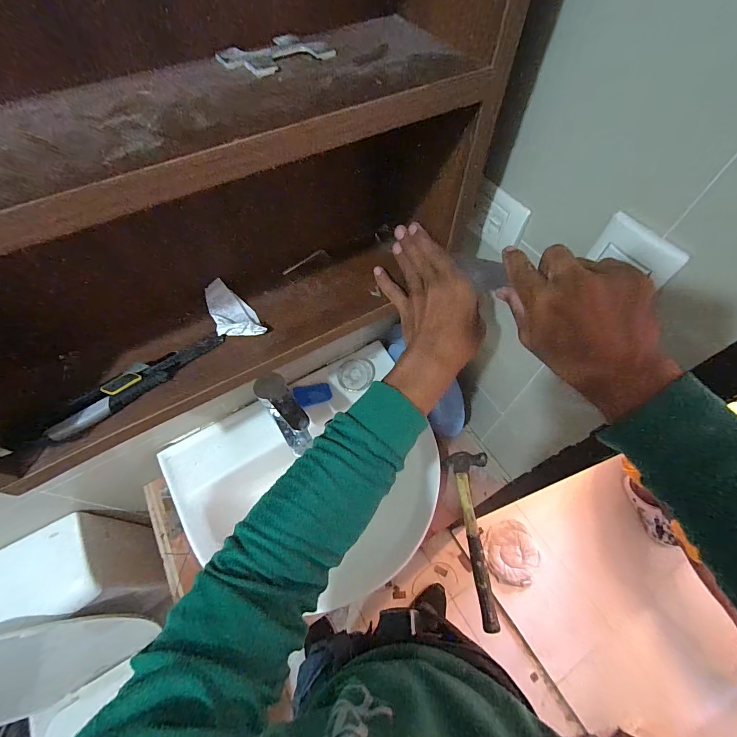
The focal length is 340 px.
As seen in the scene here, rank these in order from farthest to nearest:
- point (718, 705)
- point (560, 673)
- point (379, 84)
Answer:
1. point (560, 673)
2. point (718, 705)
3. point (379, 84)

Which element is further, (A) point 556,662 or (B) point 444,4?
(A) point 556,662

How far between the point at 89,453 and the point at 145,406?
6.4 cm

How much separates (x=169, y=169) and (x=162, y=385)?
23.2 cm

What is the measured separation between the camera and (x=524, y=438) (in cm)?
69.1

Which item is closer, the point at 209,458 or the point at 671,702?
the point at 209,458

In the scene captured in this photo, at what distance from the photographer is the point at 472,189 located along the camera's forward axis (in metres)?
0.324

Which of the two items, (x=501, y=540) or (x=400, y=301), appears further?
(x=501, y=540)

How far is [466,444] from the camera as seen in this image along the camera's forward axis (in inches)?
28.49

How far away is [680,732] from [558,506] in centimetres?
58.3

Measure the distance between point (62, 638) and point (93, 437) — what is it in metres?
0.911

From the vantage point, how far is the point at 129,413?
0.336m

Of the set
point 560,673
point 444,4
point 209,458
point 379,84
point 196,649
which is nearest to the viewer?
point 196,649

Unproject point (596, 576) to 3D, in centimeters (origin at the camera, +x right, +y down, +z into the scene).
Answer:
(75.0, 68.5, 113.0)

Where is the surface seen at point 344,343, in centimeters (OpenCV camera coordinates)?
(-5.1, -5.3, 71.5)

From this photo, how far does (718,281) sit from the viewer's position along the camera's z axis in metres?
0.287

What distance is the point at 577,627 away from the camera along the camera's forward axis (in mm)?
1050

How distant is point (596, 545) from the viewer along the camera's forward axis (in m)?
1.157

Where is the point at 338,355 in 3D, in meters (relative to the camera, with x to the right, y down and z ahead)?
(-0.063, -0.028, 0.715)

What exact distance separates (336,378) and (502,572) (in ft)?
3.145

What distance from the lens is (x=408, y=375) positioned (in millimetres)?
328

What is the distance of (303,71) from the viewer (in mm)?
238

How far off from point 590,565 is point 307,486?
131.5cm
